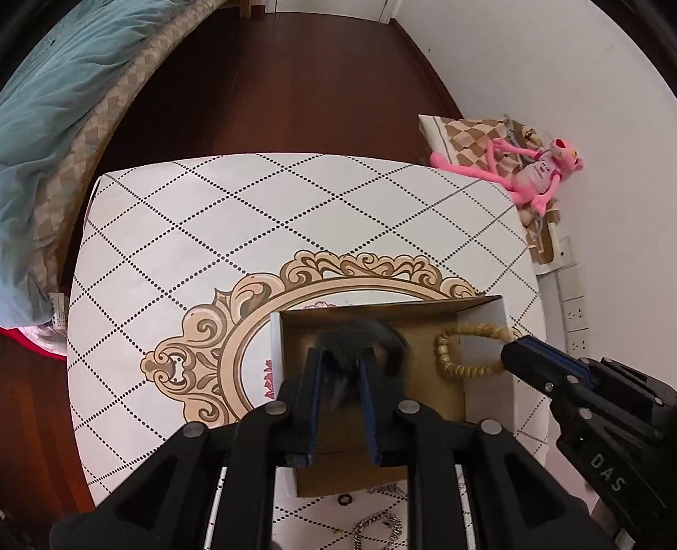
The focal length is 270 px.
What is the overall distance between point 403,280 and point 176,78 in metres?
1.40

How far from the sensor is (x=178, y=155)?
2.440ft

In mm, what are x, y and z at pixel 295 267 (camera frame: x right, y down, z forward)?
(-38, -7, 240)

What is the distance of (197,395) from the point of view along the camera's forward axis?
190 mm

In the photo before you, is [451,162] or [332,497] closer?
[332,497]

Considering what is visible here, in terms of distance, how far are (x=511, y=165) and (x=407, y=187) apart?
64.5 cm

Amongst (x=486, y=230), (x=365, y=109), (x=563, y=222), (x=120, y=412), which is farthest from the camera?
(x=365, y=109)

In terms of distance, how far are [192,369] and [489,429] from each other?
0.22 meters

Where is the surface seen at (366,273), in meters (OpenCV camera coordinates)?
(0.026, -0.001, 0.251)

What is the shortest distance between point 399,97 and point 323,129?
0.48 meters

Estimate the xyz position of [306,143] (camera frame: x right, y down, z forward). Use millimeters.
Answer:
(-108, -453, 852)

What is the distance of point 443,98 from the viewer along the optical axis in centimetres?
107.0

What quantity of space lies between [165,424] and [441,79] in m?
1.61

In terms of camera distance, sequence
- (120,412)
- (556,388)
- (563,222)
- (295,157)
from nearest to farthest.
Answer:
(556,388) → (120,412) → (295,157) → (563,222)

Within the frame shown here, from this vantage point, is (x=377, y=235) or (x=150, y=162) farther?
(x=150, y=162)

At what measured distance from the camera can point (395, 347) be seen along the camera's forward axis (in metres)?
0.13

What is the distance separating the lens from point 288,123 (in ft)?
2.84

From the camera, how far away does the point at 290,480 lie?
0.12 metres

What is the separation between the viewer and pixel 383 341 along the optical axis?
0.13 metres

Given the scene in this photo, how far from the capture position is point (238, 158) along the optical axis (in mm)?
263

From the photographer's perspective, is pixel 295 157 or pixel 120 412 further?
pixel 295 157

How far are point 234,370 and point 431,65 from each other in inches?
65.61

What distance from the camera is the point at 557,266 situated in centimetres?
58.9
